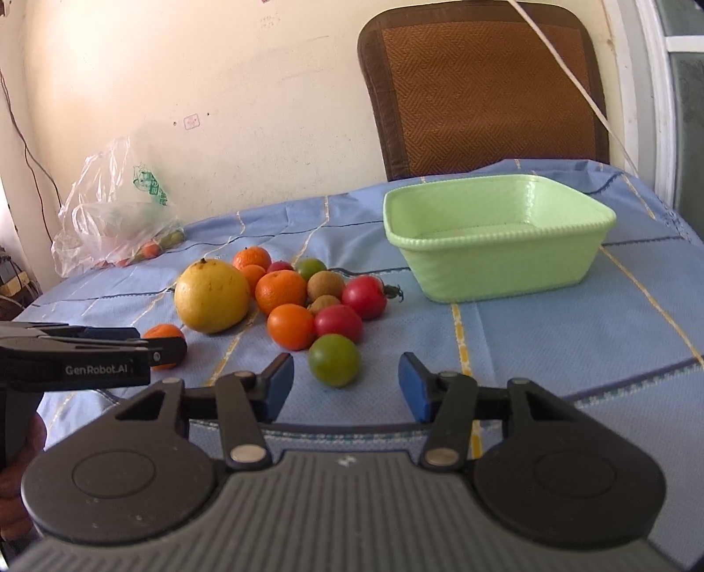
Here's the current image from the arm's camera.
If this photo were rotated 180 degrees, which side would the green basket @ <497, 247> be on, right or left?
Left

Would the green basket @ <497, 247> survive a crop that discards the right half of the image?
No

